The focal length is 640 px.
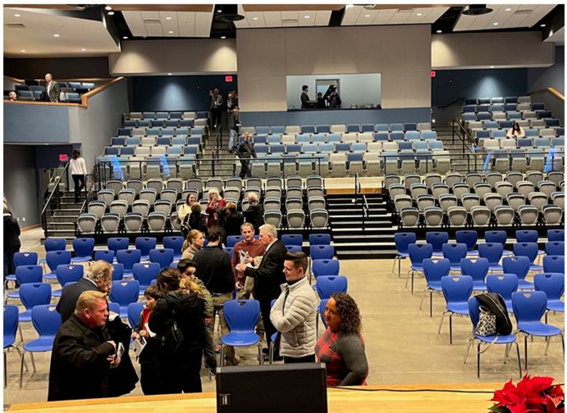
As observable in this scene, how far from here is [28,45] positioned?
2142 centimetres

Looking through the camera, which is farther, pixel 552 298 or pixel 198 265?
pixel 552 298

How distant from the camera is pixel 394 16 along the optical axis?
68.5 ft

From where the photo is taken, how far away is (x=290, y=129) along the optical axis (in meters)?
21.9

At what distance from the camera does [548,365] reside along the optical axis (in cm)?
667

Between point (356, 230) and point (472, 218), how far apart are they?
2574 millimetres

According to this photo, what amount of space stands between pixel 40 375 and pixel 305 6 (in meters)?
14.7

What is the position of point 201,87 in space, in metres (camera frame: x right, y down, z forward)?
(-3.48, -5.06, 27.02)

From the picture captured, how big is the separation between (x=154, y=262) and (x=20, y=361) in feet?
10.3

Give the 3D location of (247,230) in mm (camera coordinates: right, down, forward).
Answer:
(-400, 268, 7086)

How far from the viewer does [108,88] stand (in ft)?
71.9

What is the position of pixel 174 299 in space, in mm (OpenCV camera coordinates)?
(-795, 682, 4664)

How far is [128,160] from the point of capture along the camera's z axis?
17.4 metres

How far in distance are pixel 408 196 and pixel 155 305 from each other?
1081 centimetres

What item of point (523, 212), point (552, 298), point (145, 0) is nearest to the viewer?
point (145, 0)

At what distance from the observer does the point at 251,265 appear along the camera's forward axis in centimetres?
667

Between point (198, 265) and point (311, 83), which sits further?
point (311, 83)

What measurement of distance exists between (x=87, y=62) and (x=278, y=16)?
8492 mm

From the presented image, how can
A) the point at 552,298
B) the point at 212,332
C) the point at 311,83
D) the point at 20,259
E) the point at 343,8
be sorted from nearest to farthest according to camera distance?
the point at 212,332
the point at 552,298
the point at 20,259
the point at 343,8
the point at 311,83

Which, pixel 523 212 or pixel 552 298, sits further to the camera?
pixel 523 212

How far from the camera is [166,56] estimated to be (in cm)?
2339

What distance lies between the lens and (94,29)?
62.5ft

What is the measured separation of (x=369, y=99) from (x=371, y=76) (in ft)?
3.25
